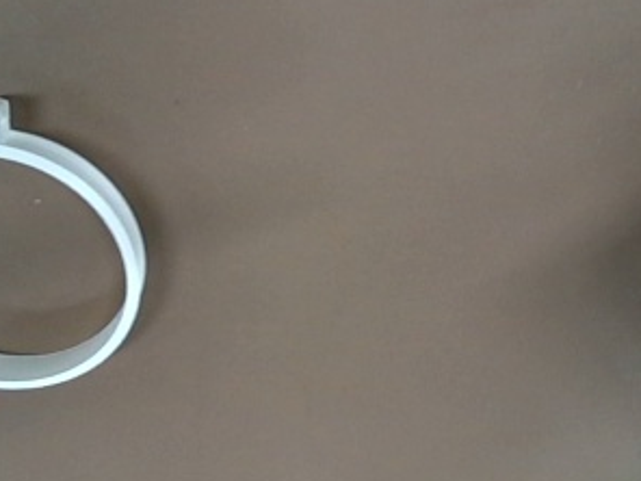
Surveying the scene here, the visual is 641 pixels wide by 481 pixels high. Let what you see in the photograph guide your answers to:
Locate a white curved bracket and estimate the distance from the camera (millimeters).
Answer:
(133,254), 456 millimeters

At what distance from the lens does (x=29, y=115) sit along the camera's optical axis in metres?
0.44

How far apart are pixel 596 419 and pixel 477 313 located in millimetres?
123

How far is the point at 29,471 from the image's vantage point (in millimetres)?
551

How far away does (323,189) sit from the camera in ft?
1.54

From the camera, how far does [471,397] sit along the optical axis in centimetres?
54.3

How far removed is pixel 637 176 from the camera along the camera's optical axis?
1.566 feet

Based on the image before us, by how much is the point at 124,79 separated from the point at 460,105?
17.7cm

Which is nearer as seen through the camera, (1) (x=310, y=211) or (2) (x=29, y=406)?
(1) (x=310, y=211)

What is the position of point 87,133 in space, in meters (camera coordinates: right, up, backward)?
(-0.125, 0.057, -0.447)

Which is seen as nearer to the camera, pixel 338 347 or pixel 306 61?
pixel 306 61

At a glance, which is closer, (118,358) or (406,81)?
(406,81)

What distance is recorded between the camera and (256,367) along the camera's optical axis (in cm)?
52.3

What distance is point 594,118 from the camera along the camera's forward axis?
0.46 meters

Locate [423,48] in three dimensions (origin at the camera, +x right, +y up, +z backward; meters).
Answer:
(0.053, 0.099, -0.436)

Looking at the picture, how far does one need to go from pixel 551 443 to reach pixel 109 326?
0.30 metres

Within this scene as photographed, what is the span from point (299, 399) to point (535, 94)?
0.775 feet

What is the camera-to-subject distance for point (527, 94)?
1.480 feet
